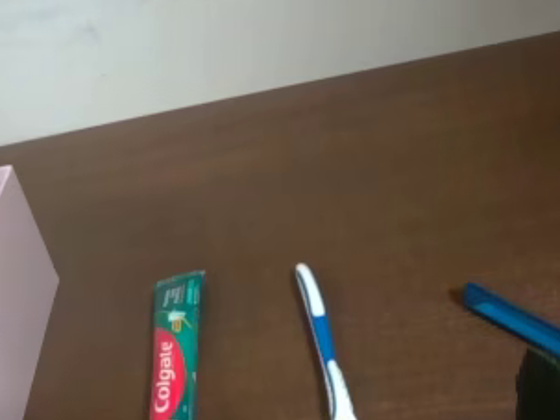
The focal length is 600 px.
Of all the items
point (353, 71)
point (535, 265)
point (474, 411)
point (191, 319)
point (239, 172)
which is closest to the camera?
point (474, 411)

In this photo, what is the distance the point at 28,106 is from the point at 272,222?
0.325 m

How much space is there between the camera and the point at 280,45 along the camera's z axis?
1.973ft

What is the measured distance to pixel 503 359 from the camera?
308 millimetres

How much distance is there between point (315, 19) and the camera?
592 mm

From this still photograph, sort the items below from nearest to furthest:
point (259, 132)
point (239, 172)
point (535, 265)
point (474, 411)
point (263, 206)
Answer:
point (474, 411) < point (535, 265) < point (263, 206) < point (239, 172) < point (259, 132)

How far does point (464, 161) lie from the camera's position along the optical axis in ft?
1.506

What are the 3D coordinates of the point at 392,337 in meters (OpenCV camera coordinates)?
(0.057, 0.066, 0.327)

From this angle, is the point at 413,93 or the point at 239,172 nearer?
the point at 239,172

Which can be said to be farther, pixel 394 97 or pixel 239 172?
pixel 394 97

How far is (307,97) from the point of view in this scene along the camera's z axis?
0.593 metres

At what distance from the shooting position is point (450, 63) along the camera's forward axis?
61.1 centimetres

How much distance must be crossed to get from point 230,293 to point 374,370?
10.1 centimetres

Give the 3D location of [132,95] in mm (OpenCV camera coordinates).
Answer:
(-154, -119, 604)

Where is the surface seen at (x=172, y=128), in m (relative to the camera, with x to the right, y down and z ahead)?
(-0.106, -0.080, 0.579)

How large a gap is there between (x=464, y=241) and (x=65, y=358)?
24.8 centimetres

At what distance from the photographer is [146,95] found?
0.606m

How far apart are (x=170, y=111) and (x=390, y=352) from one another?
0.378 metres

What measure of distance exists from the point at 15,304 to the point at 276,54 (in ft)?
1.262

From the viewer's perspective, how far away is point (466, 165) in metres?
0.456

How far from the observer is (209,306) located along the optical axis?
14.25 inches

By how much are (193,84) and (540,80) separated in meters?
0.321

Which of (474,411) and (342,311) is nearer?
(474,411)
